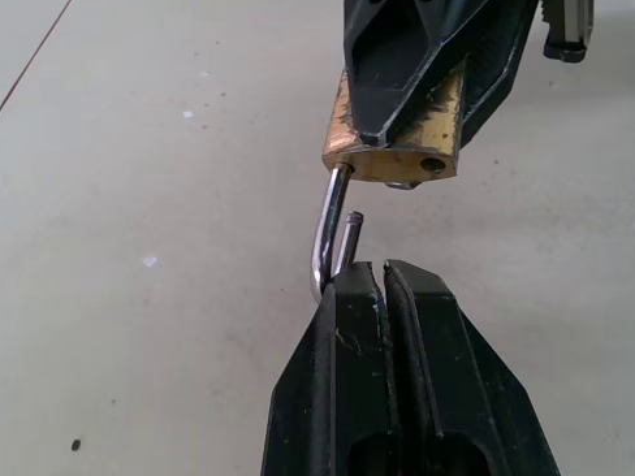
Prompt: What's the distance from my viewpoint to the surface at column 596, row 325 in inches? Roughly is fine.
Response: 7 inches

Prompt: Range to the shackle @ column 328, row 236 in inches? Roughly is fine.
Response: 4 inches

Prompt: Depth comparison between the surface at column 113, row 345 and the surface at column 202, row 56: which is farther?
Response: the surface at column 202, row 56

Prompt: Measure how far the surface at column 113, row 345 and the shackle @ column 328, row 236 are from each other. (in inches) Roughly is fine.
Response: 4 inches

